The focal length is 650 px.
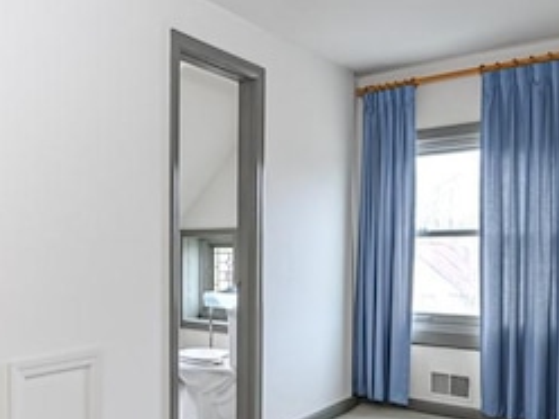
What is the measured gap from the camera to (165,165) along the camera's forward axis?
2.82m

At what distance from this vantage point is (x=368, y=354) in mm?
4263

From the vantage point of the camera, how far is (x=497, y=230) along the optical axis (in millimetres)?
3993

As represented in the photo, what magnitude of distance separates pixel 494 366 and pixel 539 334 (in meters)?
0.31

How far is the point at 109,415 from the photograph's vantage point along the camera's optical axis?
242 centimetres

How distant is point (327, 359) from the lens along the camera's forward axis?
13.4ft

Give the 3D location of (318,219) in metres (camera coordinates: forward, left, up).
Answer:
(4.07, -0.22, -0.08)

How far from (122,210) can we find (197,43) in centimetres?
92

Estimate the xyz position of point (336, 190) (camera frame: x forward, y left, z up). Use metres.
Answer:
(4.29, -0.34, 0.10)

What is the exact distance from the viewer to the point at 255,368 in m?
3.37

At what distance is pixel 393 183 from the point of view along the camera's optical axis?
431 centimetres

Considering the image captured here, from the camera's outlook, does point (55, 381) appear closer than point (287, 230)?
Yes

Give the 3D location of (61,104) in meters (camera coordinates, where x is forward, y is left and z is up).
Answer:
(2.34, 0.78, 0.37)

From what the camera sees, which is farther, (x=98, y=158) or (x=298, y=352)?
(x=298, y=352)

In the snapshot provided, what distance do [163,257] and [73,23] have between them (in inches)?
38.5

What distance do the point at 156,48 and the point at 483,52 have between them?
220 centimetres

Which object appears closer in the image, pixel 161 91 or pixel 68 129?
pixel 68 129

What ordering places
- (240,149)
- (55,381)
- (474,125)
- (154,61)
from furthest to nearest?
(474,125)
(240,149)
(154,61)
(55,381)

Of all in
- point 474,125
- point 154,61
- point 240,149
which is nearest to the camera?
point 154,61

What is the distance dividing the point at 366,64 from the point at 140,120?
6.63ft

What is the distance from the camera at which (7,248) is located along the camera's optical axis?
2.09m

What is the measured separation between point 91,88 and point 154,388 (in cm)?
123

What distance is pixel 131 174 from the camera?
2637 mm
